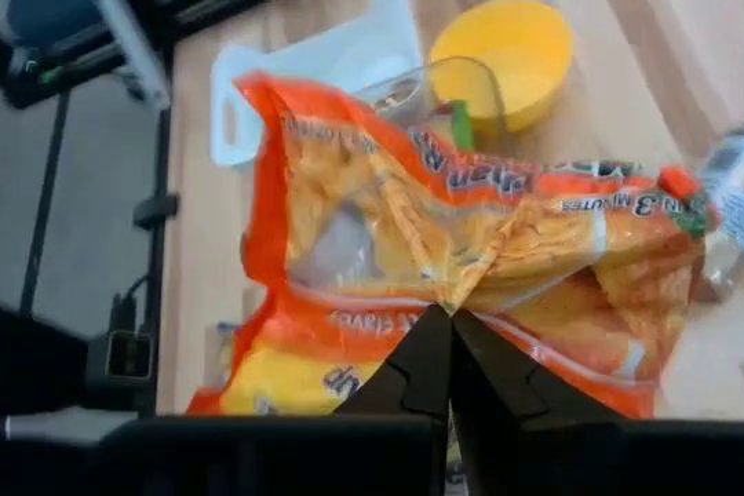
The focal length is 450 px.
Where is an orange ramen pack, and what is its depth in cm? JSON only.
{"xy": [403, 222], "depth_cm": 12.2}
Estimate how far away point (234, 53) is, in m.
0.43
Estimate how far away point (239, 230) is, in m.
0.46
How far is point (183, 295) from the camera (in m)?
0.45
